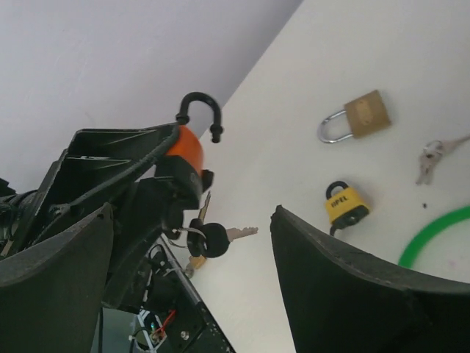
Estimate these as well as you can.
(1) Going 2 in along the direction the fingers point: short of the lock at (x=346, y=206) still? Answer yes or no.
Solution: Yes
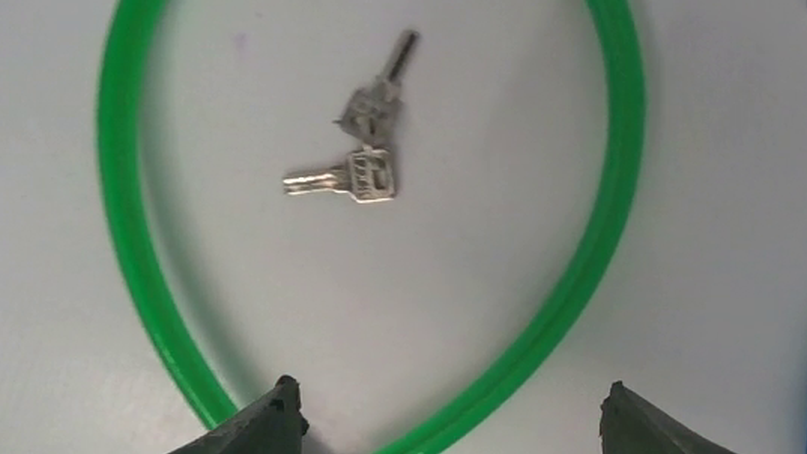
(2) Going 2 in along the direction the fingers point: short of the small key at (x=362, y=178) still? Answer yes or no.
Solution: Yes
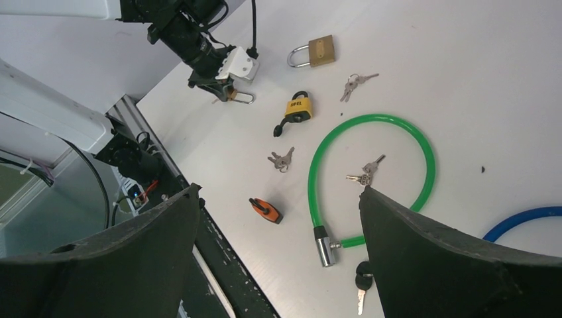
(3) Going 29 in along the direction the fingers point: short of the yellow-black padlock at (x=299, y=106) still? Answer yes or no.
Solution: No
